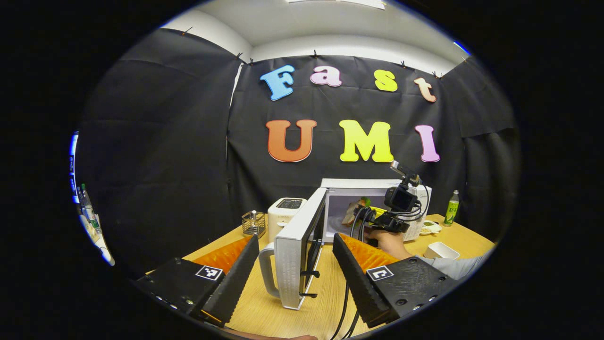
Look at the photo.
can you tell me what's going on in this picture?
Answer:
a fisheye view from a gripper shows a microwave with its door open on a wooden table, with a hand and another device near it and colourful letters on a black backdrop behind.
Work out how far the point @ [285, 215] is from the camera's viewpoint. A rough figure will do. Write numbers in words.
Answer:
Forty-three centimetres.
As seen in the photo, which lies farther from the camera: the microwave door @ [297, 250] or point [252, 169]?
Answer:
Point [252, 169].
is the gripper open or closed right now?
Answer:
it's open
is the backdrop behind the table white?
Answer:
no, the backdrop is black.
